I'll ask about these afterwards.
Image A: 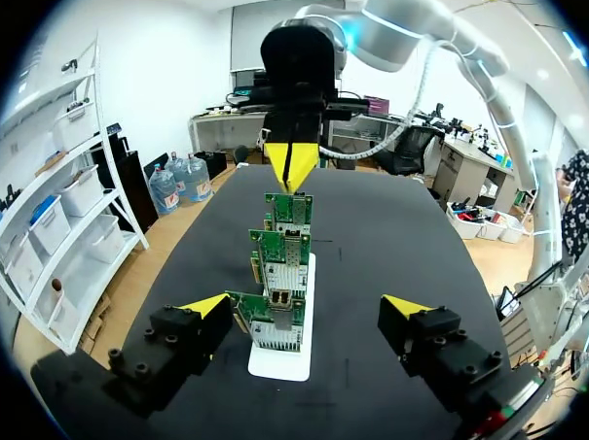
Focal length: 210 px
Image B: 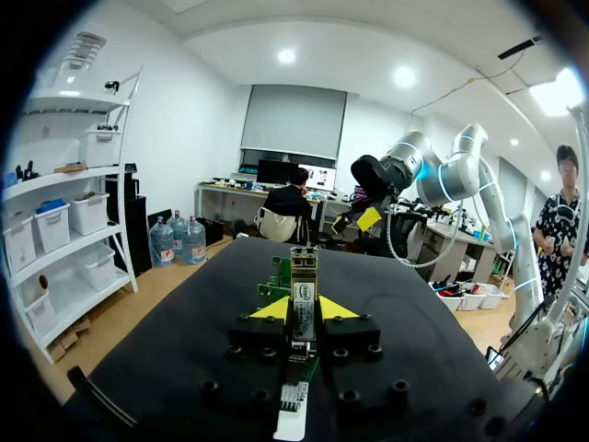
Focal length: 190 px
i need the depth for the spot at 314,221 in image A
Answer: Somewhere near 46.8 centimetres.
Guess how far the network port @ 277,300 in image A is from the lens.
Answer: Roughly 14.2 centimetres.
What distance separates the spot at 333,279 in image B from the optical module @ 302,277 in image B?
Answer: My estimate is 43.1 centimetres.
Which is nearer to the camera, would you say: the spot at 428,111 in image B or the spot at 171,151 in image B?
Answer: The spot at 171,151 in image B is closer to the camera.
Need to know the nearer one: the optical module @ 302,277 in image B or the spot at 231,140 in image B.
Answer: The optical module @ 302,277 in image B is nearer the lens.
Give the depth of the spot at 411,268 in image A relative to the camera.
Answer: Roughly 35.0 centimetres from the viewpoint.
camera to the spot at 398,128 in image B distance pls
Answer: Roughly 262.2 centimetres.
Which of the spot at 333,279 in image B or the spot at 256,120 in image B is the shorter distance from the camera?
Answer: The spot at 333,279 in image B is closer.
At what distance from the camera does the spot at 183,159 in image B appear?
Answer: It's roughly 204.0 centimetres from the lens.
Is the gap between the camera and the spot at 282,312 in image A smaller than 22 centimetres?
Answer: Yes.
